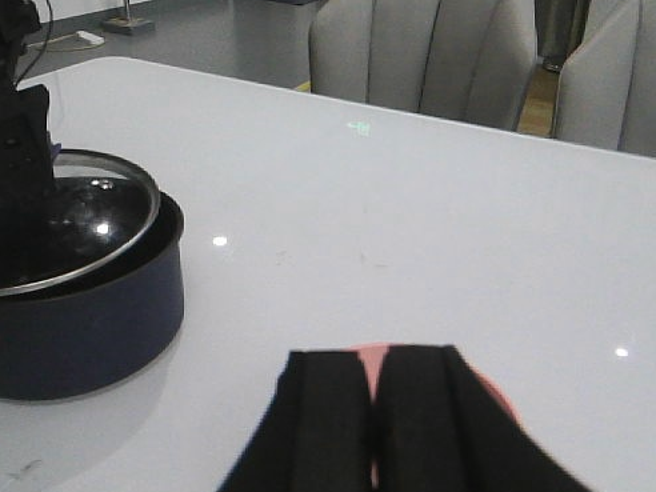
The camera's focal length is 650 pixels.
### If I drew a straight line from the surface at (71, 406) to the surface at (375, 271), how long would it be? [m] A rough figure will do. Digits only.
0.26

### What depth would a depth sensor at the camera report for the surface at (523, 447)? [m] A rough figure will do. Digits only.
0.07

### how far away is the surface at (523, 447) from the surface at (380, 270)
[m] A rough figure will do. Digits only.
0.49

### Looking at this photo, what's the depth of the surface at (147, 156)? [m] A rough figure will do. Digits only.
0.77

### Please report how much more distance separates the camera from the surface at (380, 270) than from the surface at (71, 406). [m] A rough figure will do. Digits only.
0.13

